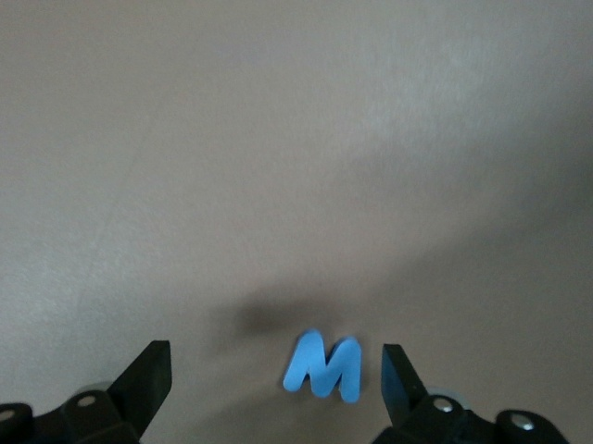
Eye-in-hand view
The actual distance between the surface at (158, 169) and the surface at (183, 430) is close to 13.3 centimetres.
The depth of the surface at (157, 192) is 17.8 centimetres.
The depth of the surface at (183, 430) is 18.2 centimetres.
